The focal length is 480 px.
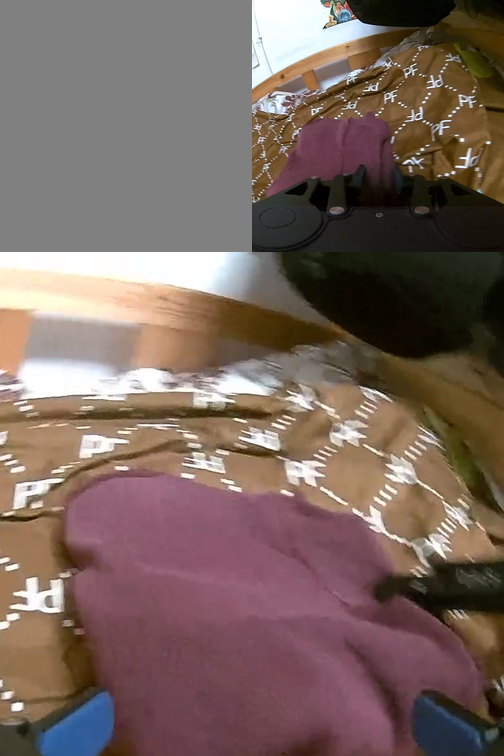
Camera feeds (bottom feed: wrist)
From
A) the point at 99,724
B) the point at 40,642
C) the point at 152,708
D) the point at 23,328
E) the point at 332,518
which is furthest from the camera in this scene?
the point at 23,328

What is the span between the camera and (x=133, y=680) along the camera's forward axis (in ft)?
0.679

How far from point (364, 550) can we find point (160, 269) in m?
0.481

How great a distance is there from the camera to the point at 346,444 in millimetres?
478

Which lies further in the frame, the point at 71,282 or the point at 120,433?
the point at 71,282

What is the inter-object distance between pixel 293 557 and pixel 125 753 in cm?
18.2

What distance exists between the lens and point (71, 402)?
0.413 metres

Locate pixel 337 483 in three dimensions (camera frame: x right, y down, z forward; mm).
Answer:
(82, -21, 454)

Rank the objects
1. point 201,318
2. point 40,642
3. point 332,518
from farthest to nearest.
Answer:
point 201,318
point 332,518
point 40,642

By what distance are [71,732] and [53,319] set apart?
0.524 meters

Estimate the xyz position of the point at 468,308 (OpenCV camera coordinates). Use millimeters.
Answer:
(215, -206, 425)

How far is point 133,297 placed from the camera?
1.741ft

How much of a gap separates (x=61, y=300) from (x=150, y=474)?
0.925 ft

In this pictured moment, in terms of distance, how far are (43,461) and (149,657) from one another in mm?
206

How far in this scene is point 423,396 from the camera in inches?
25.77

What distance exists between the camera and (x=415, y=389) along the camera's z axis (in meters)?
0.606

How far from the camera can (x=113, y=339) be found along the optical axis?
1.855 ft

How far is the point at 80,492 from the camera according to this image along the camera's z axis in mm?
338

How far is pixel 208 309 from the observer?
0.590 meters

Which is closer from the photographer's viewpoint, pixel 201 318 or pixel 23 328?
pixel 23 328

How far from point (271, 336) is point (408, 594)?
511mm

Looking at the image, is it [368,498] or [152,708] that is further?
[368,498]

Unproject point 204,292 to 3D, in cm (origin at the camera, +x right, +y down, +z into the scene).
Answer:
(-6.1, -27.5, 57.7)
